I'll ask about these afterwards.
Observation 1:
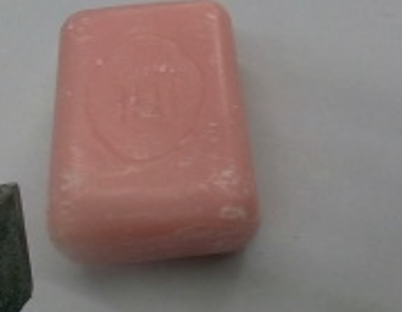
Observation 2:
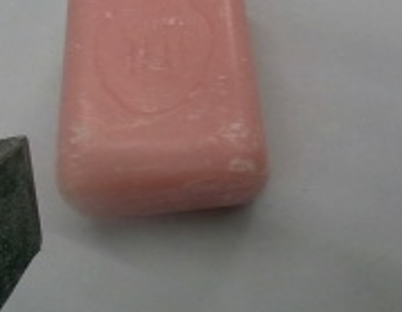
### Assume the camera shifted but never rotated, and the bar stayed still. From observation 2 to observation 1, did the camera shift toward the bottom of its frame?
no

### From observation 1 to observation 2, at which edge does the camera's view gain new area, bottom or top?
bottom

